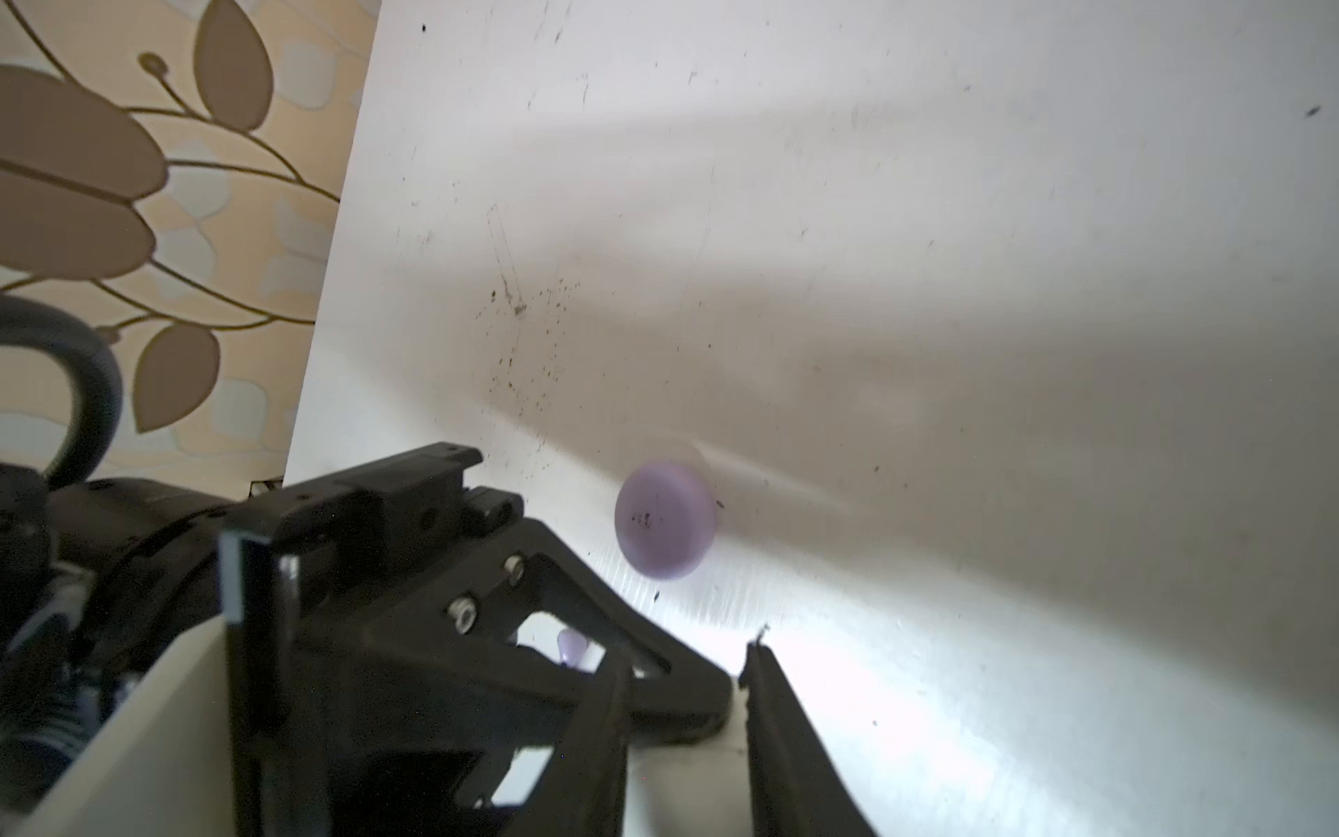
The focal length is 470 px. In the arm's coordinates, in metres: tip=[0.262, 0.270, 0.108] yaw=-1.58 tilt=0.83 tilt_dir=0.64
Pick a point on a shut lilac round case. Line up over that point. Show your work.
Shut lilac round case: at (664, 518)
Where the gripper would land: (827, 587)
Offset right in the image ≈ -0.060 m
Offset up in the image ≈ 0.023 m
Image right, in the arm's axes = (cos(yaw), sin(yaw)) = (cos(-1.58), sin(-1.58)) = (-0.009, -1.000)
Image up, in the arm's axes = (-sin(yaw), cos(yaw)) = (1.000, -0.009)
Move = offset right × image right + offset up × image up = -0.060 × (-0.009, -1.000) + 0.023 × (1.000, -0.009) = (0.024, 0.060) m
Goal = tip + move = (0.262, 0.270) + (0.024, 0.060) = (0.286, 0.330) m
Length of the move = √(0.024² + 0.060²) = 0.065 m
Lined up before moving (within 0.02 m)? 0.065 ≥ 0.02, so no
